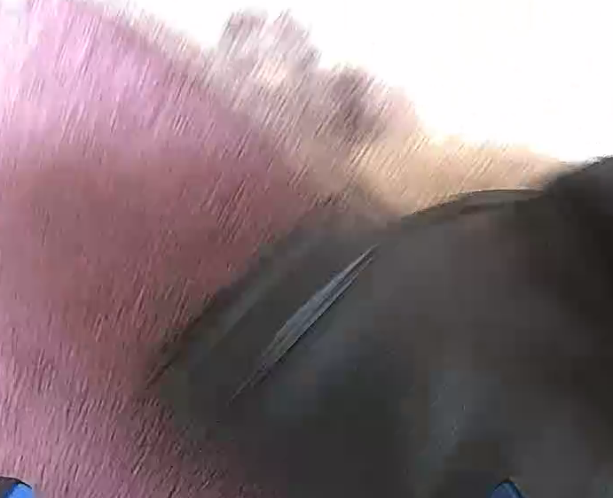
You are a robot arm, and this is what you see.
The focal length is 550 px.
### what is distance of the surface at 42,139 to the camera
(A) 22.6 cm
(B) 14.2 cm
(A)

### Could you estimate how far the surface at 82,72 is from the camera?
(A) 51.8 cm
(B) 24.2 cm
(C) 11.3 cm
(B)

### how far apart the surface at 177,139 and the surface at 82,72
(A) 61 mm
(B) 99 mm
(A)

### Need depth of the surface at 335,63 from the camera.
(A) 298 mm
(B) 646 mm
(A)

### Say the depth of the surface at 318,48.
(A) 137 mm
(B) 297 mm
(B)

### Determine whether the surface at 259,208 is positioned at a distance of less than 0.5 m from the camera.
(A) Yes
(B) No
(A)

